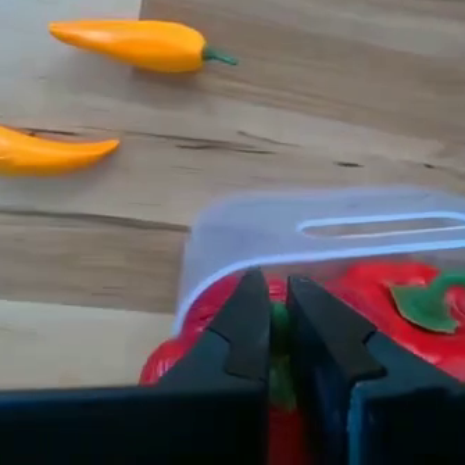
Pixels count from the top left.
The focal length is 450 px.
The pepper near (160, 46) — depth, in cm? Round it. 16 cm.
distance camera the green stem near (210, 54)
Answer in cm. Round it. 17 cm.
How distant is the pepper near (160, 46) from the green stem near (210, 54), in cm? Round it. 2 cm.
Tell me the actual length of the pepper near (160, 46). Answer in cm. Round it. 5 cm.
